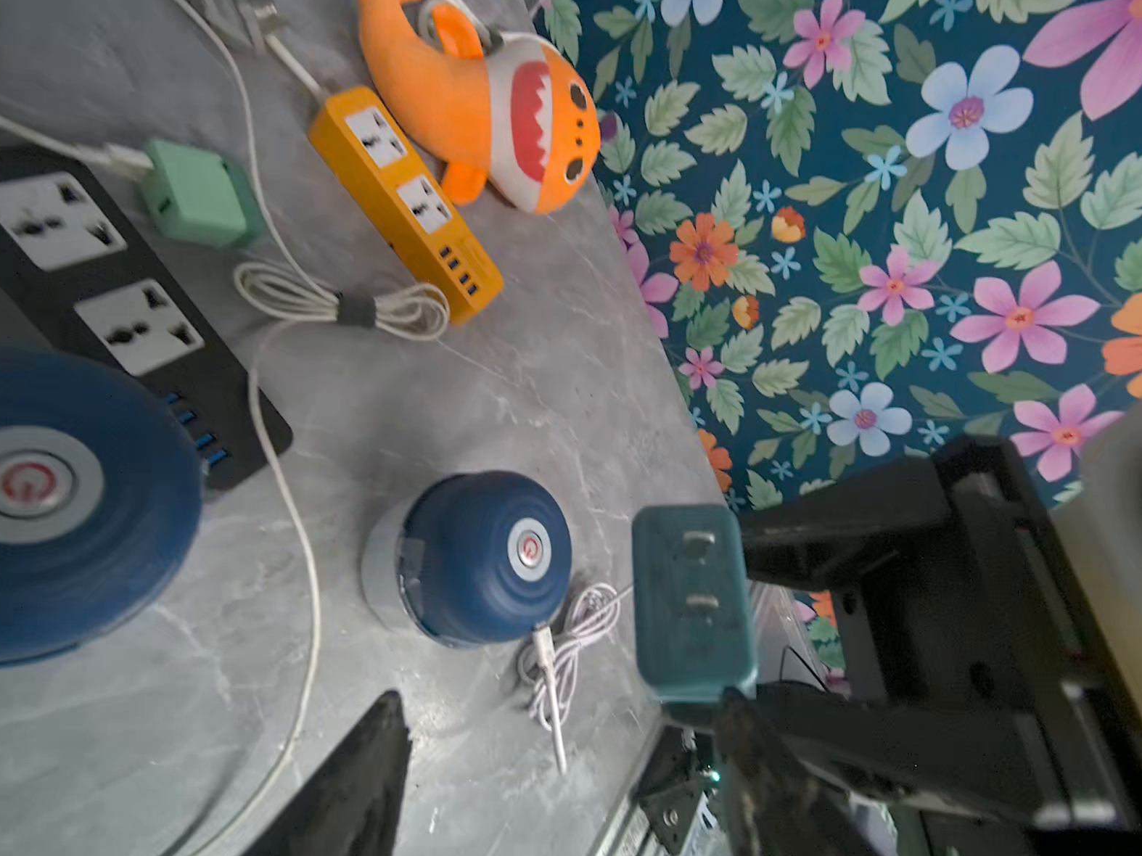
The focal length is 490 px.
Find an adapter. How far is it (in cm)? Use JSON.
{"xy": [363, 148], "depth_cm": 33.1}
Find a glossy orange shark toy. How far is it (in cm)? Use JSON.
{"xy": [499, 112], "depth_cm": 38.5}
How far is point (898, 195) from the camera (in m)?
0.50
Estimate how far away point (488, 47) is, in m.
0.44
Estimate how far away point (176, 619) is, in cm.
23.3
